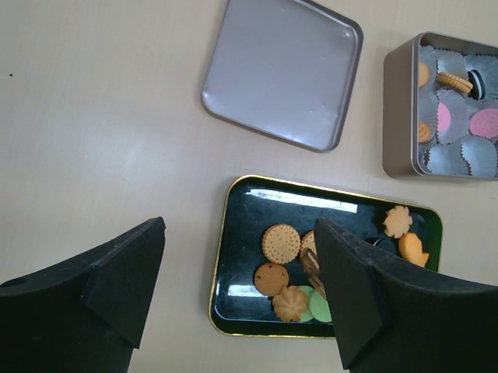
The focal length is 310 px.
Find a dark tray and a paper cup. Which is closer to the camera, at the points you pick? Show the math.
Dark tray: at (260, 202), depth ≈ 36.9 cm
Paper cup: at (454, 122), depth ≈ 43.6 cm
Compare the depths: 36.9 < 43.6
Answer: dark tray
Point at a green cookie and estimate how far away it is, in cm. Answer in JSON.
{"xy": [317, 303], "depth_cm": 36.5}
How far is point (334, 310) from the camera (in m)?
0.12
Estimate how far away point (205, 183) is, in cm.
35.3
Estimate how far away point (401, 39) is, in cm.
43.5
